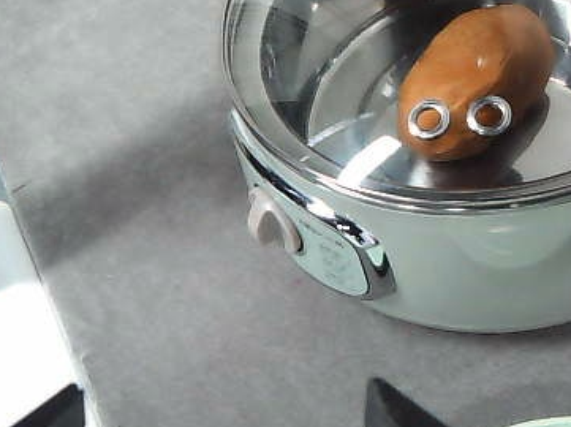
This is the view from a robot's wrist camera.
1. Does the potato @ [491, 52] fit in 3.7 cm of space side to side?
no
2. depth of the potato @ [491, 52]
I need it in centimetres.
around 35 cm
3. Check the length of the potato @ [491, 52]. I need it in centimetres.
around 9 cm
